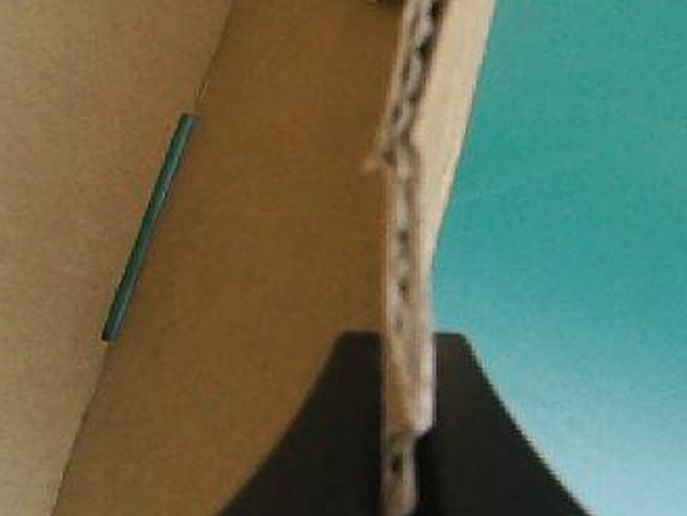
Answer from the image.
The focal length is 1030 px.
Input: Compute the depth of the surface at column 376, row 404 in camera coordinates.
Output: 10 centimetres
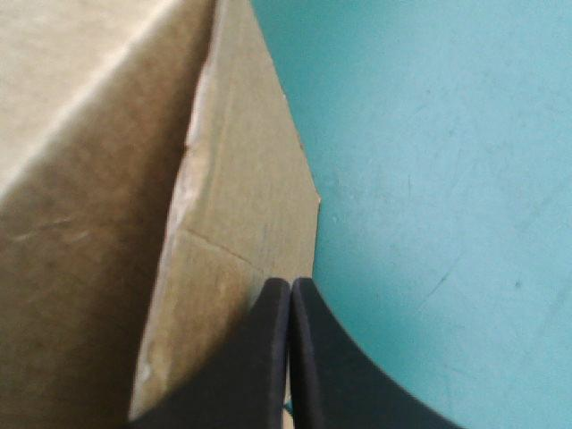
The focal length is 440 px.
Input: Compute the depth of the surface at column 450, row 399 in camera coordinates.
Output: 23 centimetres
